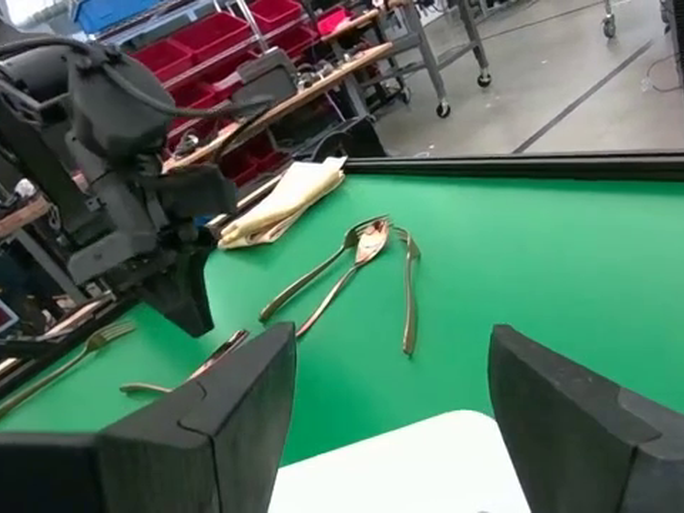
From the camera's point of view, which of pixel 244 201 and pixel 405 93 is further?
pixel 405 93

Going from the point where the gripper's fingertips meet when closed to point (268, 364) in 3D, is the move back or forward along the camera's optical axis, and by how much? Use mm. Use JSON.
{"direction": "back", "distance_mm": 29}

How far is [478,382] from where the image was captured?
10.84 inches

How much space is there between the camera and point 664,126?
2164mm

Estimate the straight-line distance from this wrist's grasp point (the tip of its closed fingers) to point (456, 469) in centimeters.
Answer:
11.3

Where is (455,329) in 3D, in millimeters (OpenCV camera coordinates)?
(80, 52, 323)

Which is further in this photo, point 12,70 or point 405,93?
point 405,93

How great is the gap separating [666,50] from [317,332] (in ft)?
11.851

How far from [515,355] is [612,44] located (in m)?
4.297

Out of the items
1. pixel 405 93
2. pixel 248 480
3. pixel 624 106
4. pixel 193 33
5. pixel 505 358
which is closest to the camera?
pixel 248 480

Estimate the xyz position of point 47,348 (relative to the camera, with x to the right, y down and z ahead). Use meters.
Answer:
(-0.417, 0.130, 0.652)

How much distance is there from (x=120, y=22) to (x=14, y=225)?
61.17 inches

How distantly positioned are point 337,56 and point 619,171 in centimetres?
353.7

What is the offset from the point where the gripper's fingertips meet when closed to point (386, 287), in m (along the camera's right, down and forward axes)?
(0.028, 0.008, 0.303)

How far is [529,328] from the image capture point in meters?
0.293

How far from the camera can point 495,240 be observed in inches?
15.59

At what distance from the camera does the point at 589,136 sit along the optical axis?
246.3 cm

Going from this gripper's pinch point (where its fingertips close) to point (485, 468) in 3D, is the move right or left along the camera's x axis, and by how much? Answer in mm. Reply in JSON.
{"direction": "right", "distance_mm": 45}

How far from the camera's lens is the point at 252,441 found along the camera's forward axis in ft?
0.237

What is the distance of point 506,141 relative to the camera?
2.899 meters

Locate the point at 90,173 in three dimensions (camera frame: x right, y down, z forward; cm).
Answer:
(-20.6, -6.8, 37.9)

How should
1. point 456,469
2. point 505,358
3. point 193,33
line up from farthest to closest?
point 193,33 > point 456,469 > point 505,358

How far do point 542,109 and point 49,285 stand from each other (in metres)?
3.261

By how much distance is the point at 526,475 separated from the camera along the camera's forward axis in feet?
0.279

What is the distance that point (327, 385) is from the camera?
1.106 feet

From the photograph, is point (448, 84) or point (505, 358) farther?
point (448, 84)

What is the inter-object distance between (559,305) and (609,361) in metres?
0.057
